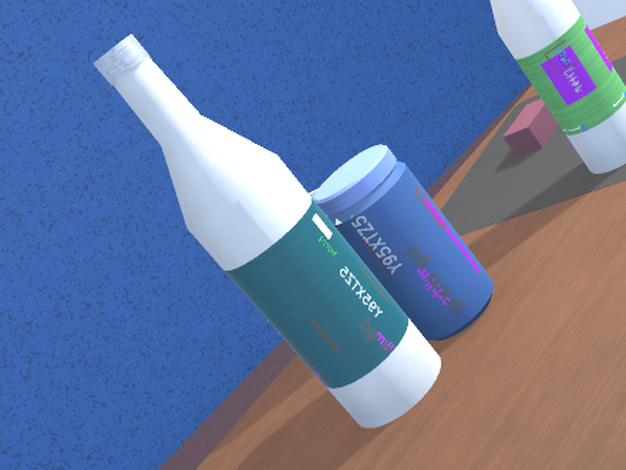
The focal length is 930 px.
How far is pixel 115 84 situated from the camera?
59.4cm

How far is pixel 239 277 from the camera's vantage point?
24.18 inches

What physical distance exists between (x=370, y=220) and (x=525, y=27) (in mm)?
194

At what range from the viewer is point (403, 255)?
2.136 feet

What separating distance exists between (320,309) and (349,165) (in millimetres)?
125

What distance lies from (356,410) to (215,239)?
0.156m

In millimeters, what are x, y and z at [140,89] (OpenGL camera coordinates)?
(-105, 89, -590)

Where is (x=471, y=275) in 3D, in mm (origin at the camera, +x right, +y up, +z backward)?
(115, -29, -669)

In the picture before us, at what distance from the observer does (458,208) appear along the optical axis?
0.890 metres

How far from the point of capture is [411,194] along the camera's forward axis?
65.1cm

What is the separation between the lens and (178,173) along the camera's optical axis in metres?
0.601

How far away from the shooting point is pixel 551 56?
0.694 m

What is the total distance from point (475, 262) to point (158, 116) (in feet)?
0.820

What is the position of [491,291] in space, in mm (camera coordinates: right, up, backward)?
(132, -42, -680)

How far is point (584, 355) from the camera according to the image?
54.3 cm

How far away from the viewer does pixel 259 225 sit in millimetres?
593

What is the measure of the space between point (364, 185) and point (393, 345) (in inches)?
4.35
